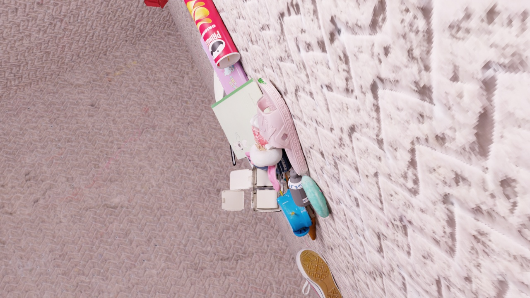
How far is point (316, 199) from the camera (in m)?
0.81
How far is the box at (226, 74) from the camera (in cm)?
107.2
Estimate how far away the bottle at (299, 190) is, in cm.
93.3
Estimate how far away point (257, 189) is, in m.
1.14
